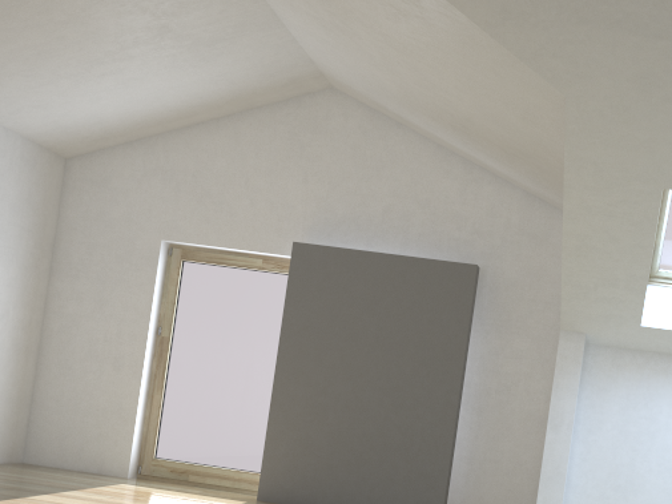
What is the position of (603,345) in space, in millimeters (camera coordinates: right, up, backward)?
(2091, -714, -9119)

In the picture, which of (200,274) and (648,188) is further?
(200,274)

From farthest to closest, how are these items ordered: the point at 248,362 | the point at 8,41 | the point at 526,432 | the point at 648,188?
the point at 248,362 > the point at 526,432 > the point at 8,41 > the point at 648,188

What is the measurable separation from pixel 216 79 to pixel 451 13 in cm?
407

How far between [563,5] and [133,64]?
441 centimetres

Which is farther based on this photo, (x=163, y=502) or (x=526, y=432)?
(x=526, y=432)

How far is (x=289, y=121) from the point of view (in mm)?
10911

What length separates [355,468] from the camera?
9.96 m

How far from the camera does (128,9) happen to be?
8640mm

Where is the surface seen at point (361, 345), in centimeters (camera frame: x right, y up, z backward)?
(21, -79, -1012)

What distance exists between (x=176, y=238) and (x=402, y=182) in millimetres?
2096

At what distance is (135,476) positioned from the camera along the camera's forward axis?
10.9 metres

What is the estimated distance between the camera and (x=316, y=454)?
10056 mm

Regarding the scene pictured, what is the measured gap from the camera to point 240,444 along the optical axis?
10764mm

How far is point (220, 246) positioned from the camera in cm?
1087

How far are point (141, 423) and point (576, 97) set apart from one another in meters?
5.83

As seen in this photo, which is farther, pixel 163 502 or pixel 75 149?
pixel 75 149

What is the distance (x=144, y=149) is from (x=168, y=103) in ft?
2.77

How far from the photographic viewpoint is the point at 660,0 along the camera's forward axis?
5816 mm

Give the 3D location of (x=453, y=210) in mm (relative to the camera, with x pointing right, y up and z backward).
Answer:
(1024, 362, -10444)

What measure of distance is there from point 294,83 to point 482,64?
377 cm

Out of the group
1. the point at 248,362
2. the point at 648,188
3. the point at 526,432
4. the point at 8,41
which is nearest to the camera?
the point at 648,188

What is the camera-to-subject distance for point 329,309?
1023 centimetres
